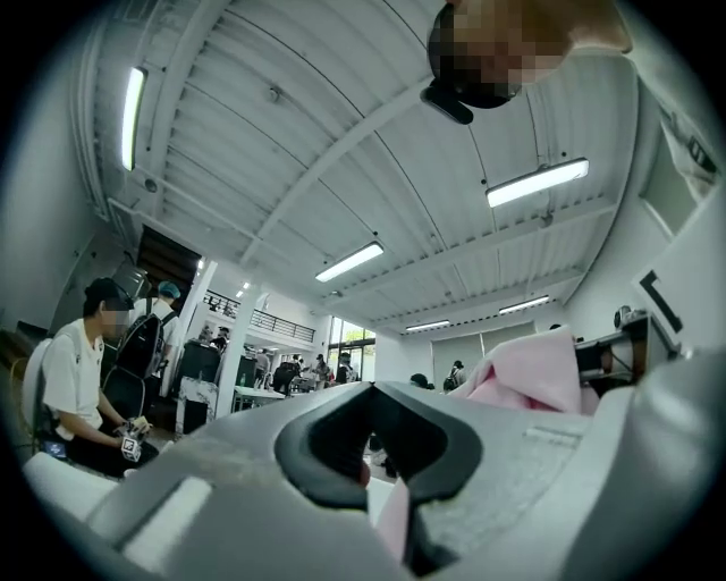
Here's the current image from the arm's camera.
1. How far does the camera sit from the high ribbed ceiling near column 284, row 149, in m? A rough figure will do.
1.17 m.
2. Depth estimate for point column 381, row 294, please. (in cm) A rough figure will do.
341 cm.
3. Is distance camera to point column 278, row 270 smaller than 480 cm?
Yes.
